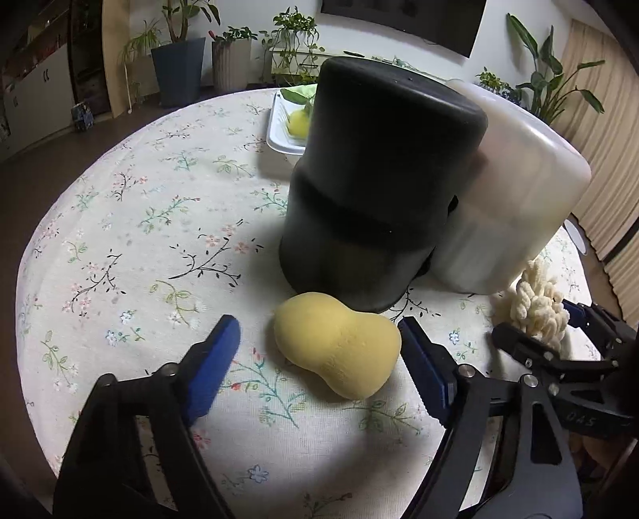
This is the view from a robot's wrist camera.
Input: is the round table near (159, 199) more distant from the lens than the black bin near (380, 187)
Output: Yes.
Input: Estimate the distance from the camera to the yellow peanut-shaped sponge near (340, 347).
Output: 90 millimetres.
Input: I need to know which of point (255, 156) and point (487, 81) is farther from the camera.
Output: Point (487, 81).
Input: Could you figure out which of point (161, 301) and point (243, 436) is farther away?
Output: Point (161, 301).
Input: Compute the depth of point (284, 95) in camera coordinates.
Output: 259 millimetres.
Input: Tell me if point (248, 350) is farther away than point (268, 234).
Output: No.
